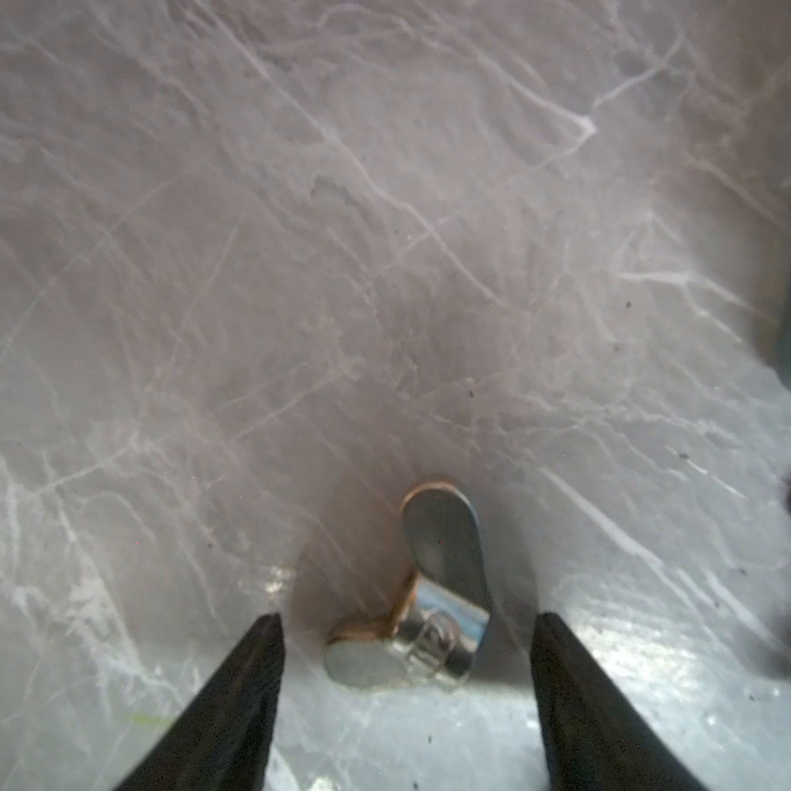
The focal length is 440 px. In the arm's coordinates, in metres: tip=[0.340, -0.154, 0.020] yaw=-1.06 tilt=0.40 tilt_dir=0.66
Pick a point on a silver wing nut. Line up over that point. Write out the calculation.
Silver wing nut: pixel (428, 617)
Going straight down, the gripper lands at: (404, 643)
Gap right in the image ≈ 0.005 m
Gap up in the image ≈ 0.006 m
Image right, in the arm's axes = (cos(yaw), sin(yaw)) = (cos(-1.06), sin(-1.06)) = (0.489, -0.872)
Image up, in the arm's axes = (-sin(yaw), cos(yaw)) = (0.872, 0.489)
Move = gap right × image right + gap up × image up = 0.005 × (0.489, -0.872) + 0.006 × (0.872, 0.489) = (0.008, -0.001) m
Target = tip + move = (0.340, -0.154) + (0.008, -0.001) = (0.348, -0.155) m
Length of the move = √(0.008² + (-0.001)²) = 0.008 m
Lined up already (within 0.02 m)? 0.008 < 0.02, so yes
